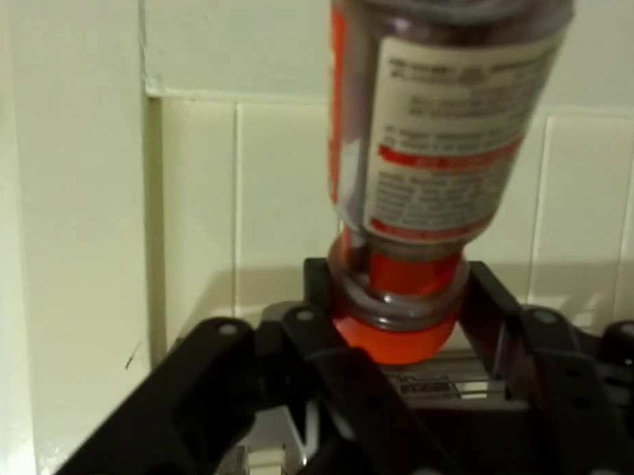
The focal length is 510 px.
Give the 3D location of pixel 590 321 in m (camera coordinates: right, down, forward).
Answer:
(0.233, 0.071, 0.439)

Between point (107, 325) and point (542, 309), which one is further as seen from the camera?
point (107, 325)

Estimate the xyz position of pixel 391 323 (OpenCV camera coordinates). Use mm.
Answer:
(21, 25, 144)

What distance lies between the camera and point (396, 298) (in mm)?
140

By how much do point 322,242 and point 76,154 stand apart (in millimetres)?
186

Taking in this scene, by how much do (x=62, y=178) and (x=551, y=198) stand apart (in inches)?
14.53

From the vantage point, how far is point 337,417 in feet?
0.284

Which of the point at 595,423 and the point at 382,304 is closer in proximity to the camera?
the point at 595,423

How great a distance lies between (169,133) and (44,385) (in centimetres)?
20.5

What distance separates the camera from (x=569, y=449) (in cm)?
7.5

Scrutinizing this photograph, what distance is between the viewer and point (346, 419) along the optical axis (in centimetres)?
8.4

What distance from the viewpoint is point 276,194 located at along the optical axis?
1.237ft

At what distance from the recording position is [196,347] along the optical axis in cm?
10.9

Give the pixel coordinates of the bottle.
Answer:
(431, 170)

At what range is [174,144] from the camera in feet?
1.171

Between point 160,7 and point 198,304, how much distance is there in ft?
0.688

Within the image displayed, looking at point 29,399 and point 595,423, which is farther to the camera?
point 29,399

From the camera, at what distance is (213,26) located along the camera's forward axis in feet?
1.113
